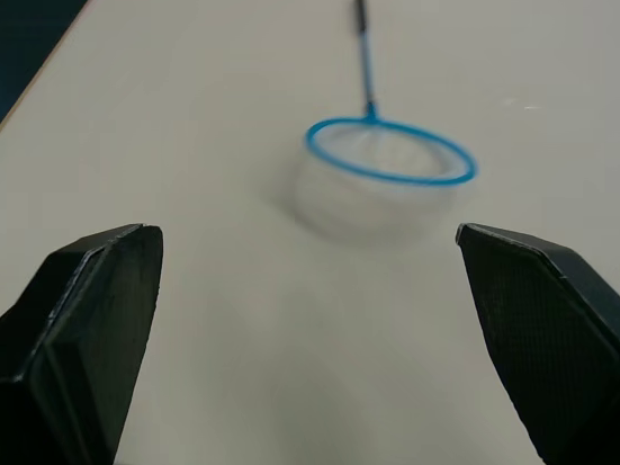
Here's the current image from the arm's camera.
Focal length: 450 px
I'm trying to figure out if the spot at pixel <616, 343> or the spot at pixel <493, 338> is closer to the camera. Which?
The spot at pixel <616, 343> is closer to the camera.
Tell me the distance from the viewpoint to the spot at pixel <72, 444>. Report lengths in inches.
Depth: 2.3 inches.
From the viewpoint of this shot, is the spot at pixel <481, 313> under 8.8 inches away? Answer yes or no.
Yes
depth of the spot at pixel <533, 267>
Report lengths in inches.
2.9 inches.
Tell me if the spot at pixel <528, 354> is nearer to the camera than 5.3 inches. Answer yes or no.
Yes
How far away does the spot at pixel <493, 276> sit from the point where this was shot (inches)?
The depth is 3.4 inches.
